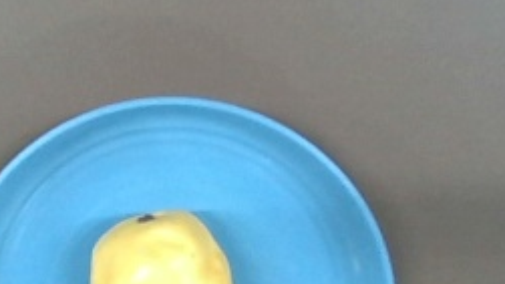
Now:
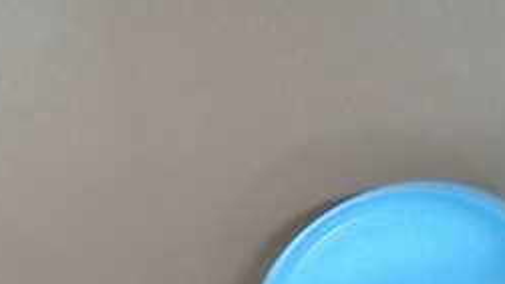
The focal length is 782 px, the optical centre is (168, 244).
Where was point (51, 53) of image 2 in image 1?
out of view
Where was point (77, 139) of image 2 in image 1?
out of view
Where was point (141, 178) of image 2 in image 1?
out of view
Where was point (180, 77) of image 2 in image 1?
out of view
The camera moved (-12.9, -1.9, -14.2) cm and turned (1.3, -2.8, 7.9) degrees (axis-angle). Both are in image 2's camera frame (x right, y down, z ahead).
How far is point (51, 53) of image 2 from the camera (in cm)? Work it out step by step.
Match in image 1: out of view, so can't triangulate
Estimated depth ≈ 48.0 cm
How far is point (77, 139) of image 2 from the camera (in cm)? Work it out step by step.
Match in image 1: out of view, so can't triangulate
Estimated depth ≈ 49.1 cm
